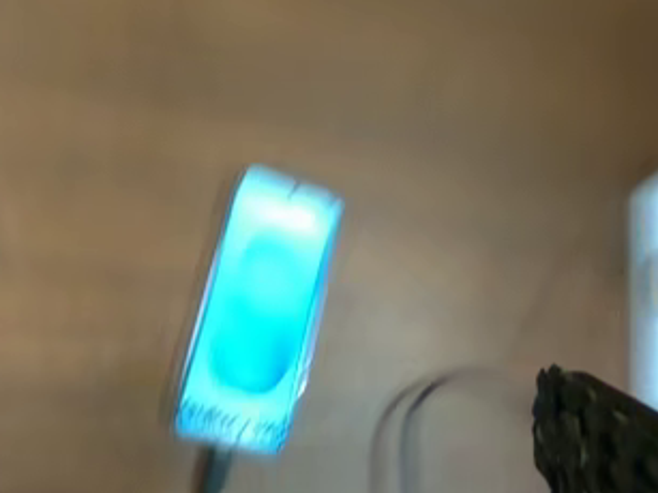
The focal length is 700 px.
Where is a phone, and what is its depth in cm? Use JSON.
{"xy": [247, 365], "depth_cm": 39.7}
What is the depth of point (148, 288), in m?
0.382
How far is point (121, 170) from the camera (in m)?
0.386
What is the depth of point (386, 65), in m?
0.476
